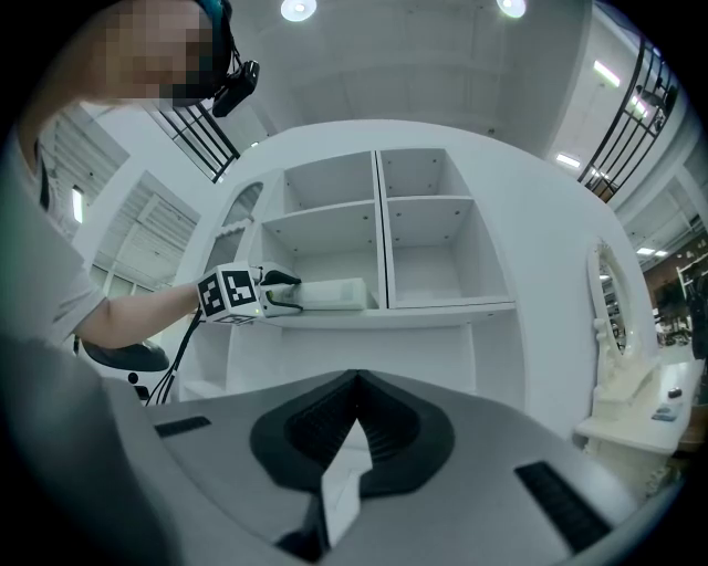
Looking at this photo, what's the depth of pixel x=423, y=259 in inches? About 24.1 inches.
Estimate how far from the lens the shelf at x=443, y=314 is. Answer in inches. About 12.3 inches.
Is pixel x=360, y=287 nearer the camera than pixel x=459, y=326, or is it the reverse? Pixel x=360, y=287.
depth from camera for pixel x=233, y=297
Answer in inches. About 7.8 inches.
